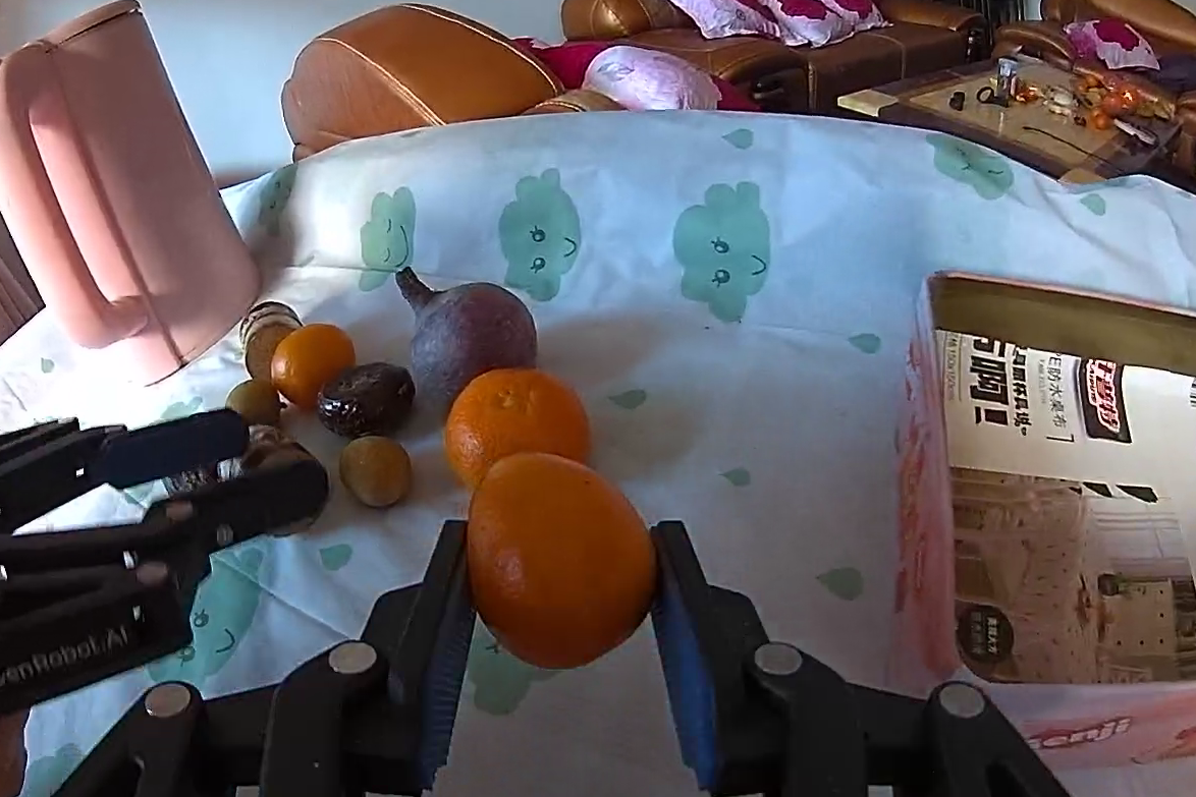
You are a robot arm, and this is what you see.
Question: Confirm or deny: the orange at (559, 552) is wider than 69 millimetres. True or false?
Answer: false

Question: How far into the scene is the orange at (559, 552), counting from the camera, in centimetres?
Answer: 9.7 centimetres

